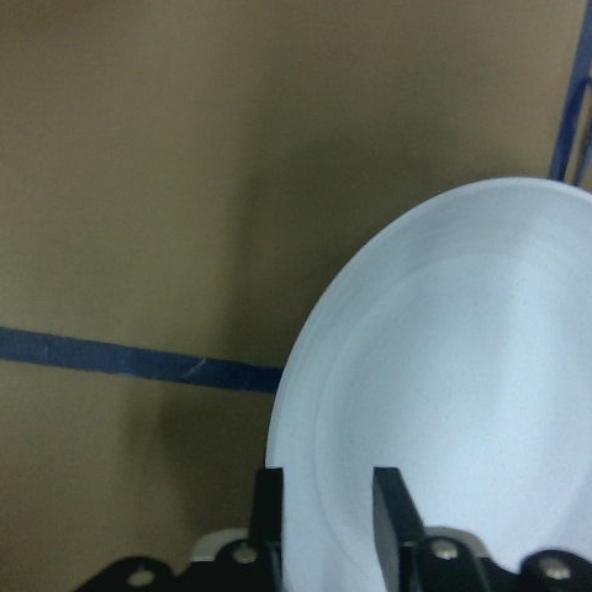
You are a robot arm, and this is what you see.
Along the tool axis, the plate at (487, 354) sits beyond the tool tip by 0.076 m.
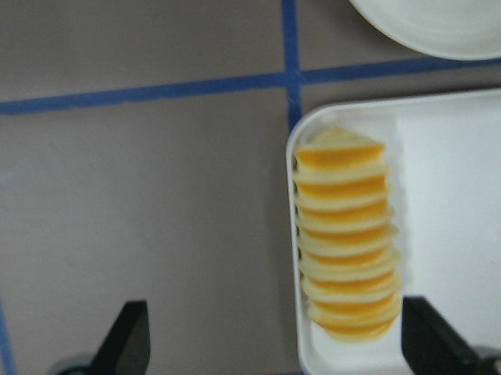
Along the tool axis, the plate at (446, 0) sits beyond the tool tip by 0.132 m.
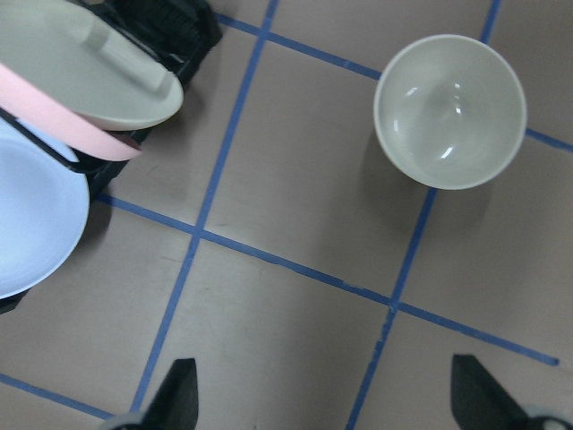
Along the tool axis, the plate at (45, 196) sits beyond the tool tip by 0.297 m.
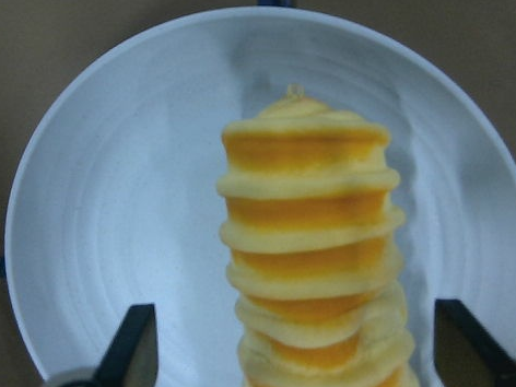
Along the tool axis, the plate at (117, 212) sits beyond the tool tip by 0.063 m.
